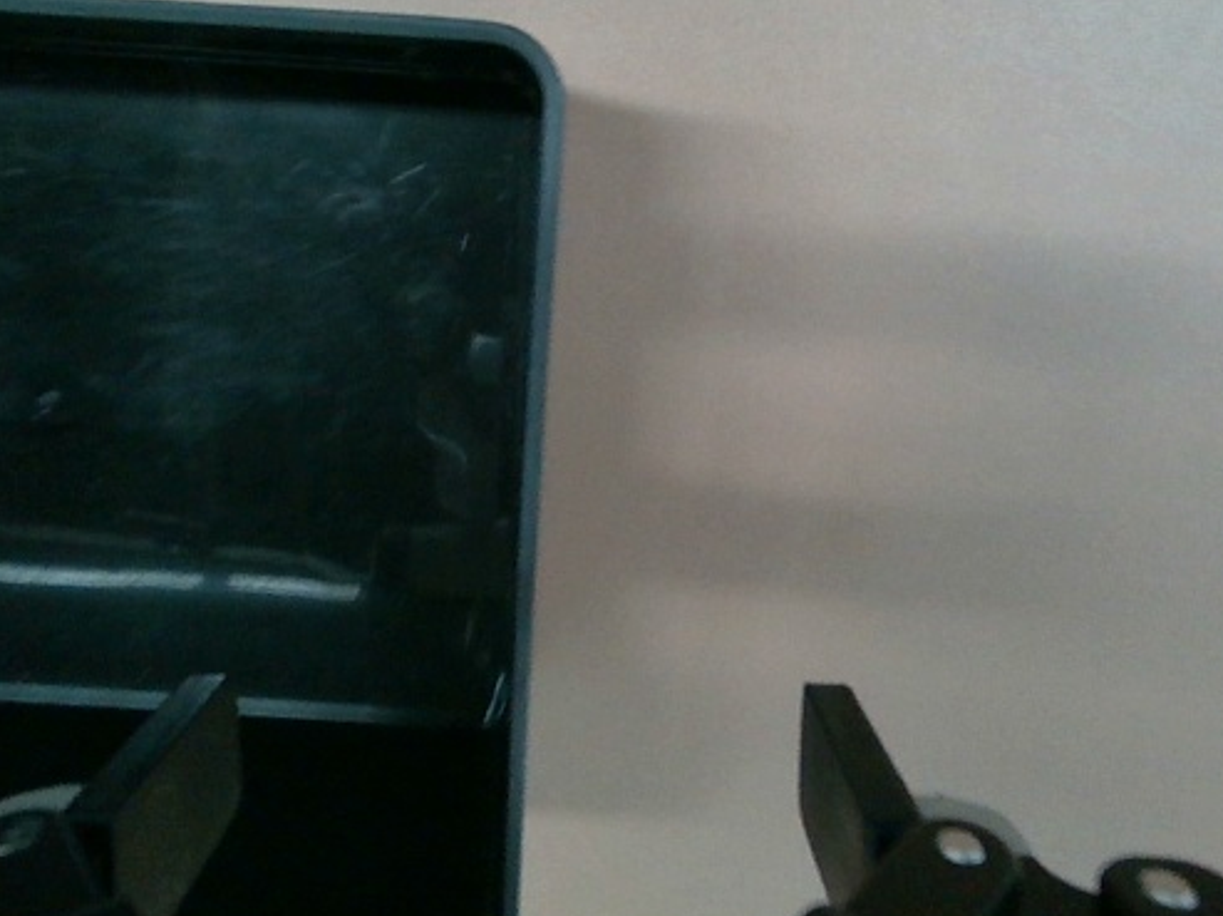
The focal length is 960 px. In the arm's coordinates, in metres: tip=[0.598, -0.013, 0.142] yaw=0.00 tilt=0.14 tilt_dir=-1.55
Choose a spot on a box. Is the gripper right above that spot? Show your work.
Box: pixel (169, 289)
Where the gripper would land: (551, 421)
Offset right in the picture ≈ -0.117 m
Offset up in the picture ≈ 0.045 m
Picture right, in the arm's axes = (cos(yaw), sin(yaw)) = (cos(0.00), sin(0.00)) = (1.000, 0.000)
Picture up, in the arm's axes = (-sin(yaw), cos(yaw)) = (0.000, 1.000)
Move = offset right × picture right + offset up × picture up = -0.117 × (1.000, 0.000) + 0.045 × (0.000, 1.000) = (-0.117, 0.045) m
Goal = tip + move = (0.598, -0.013) + (-0.117, 0.045) = (0.481, 0.032) m
Distance to move = √((-0.117)² + 0.045²) = 0.125 m
Lined up (within 0.02 m)? 0.125 ≥ 0.02, so no
